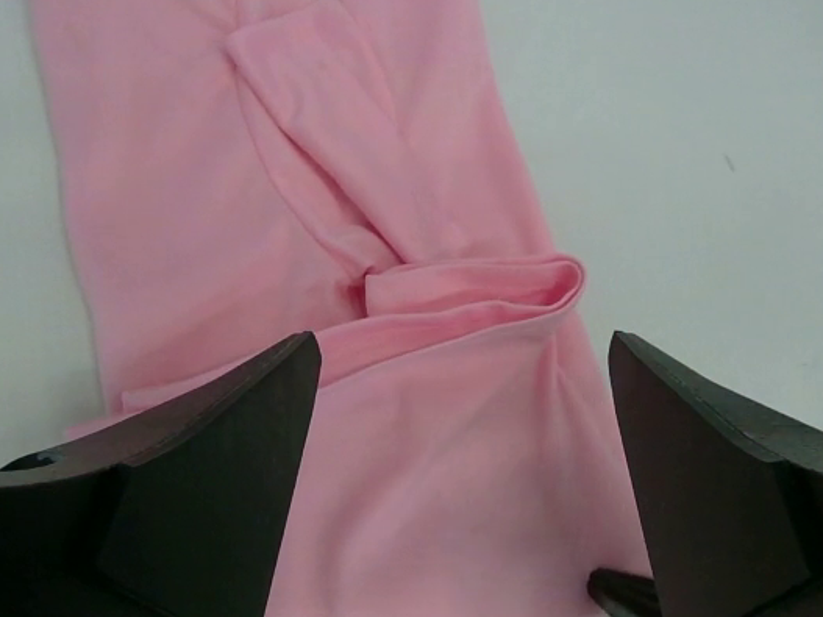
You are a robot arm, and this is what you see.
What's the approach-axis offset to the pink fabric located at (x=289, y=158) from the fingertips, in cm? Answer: 15.4
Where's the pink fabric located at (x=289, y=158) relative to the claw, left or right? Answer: left
